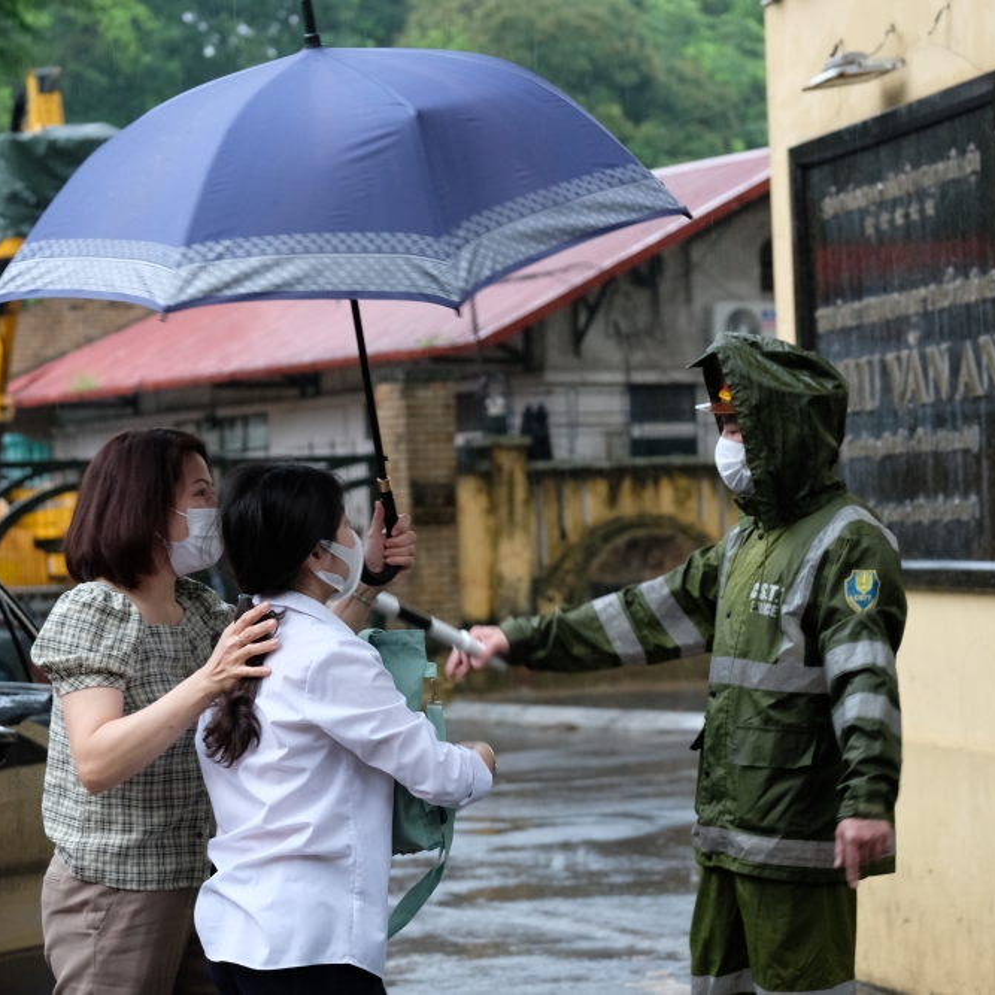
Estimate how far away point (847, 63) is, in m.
6.500
